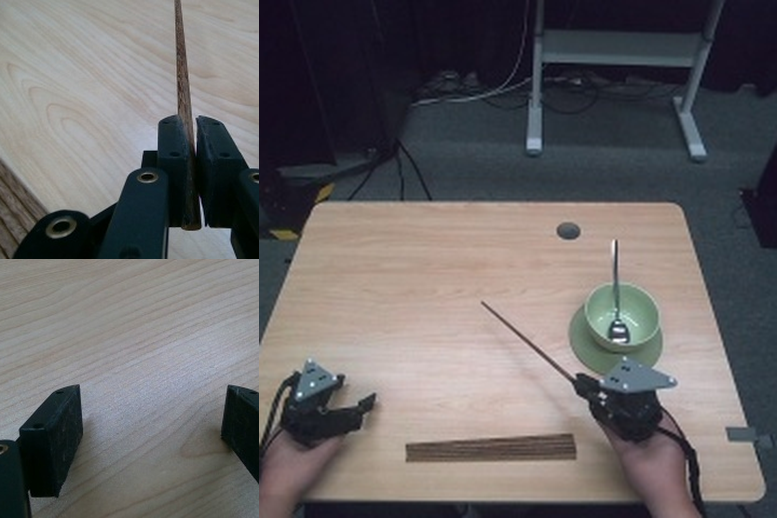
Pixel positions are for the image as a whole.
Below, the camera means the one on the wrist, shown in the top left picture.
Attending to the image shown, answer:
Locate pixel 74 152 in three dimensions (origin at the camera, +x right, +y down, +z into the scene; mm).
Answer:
(-38, 16, 191)

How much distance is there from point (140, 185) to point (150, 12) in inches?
11.41

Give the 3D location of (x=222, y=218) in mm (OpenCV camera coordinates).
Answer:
(29, 28, 77)

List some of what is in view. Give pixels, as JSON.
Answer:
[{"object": "single dark wooden chopstick", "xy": [184, 77]}]

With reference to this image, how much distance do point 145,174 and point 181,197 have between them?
0.014 metres

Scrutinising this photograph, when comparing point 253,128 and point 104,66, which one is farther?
point 104,66

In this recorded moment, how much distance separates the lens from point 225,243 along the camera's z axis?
0.139 meters

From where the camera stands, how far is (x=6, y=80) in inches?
9.78

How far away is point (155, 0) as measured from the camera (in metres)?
0.330

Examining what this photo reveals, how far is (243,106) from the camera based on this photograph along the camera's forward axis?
202 millimetres

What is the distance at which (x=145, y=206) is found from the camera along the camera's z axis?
0.203ft

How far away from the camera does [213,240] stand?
0.141 metres

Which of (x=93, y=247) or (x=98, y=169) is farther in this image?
(x=98, y=169)

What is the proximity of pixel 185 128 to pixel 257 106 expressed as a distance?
13.3 cm

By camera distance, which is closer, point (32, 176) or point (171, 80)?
point (32, 176)

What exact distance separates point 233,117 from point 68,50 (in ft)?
0.582

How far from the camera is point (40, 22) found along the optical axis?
12.24 inches

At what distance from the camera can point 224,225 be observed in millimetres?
78
